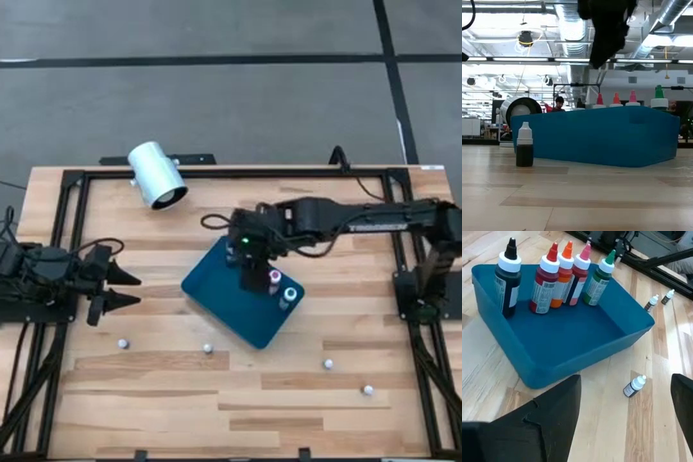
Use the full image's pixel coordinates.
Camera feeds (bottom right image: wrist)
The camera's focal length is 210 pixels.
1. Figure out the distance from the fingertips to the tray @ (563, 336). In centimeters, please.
27.1 centimetres
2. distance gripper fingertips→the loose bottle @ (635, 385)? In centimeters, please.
21.7 centimetres
